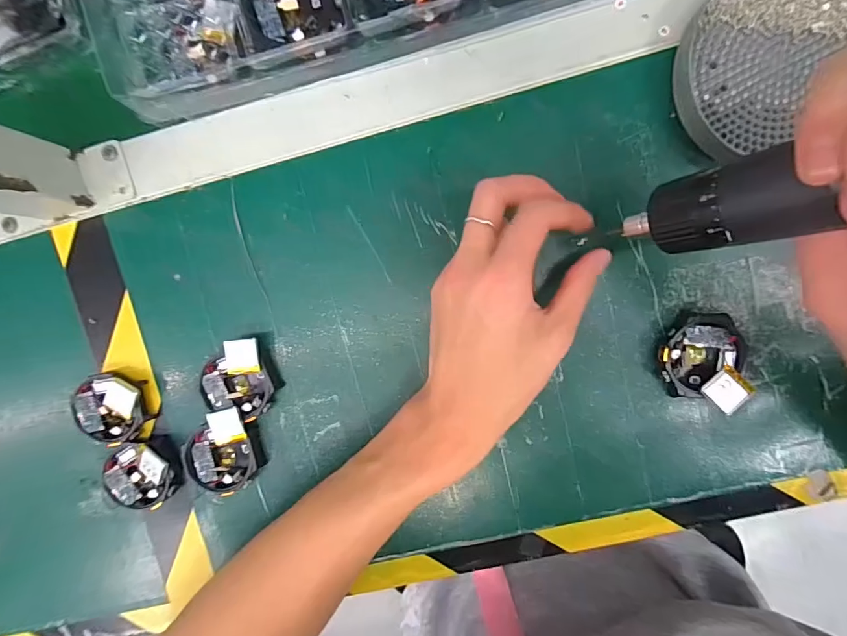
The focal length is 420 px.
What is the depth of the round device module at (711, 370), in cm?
25.6
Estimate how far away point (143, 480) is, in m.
0.281
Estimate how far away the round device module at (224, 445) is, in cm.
28.5
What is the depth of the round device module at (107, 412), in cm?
28.9
